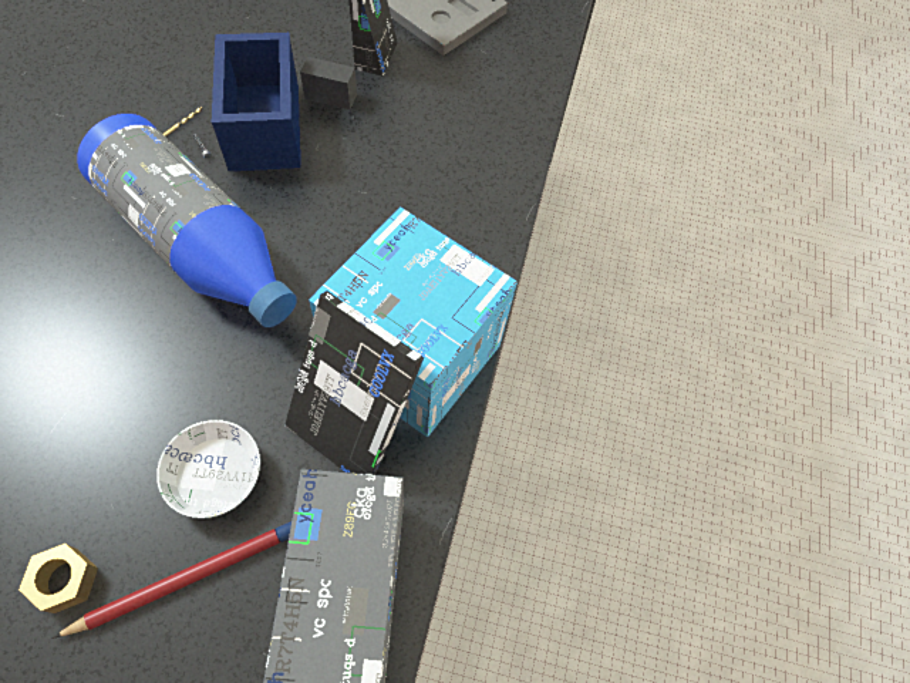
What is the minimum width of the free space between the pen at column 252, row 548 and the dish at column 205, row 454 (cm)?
2.2
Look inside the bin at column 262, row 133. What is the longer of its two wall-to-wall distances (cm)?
7.9
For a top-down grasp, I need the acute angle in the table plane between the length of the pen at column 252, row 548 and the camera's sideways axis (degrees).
26
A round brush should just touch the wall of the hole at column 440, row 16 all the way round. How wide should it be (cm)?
1.8
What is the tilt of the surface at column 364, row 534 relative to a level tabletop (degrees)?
0
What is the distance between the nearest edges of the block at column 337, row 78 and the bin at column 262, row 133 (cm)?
0.5
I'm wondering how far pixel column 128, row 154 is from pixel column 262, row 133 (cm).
9.7
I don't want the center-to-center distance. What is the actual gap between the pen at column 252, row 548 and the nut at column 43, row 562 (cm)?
0.9
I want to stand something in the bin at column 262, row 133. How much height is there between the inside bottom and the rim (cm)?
4.7
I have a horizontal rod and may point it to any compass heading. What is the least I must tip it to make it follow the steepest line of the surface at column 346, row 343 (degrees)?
63
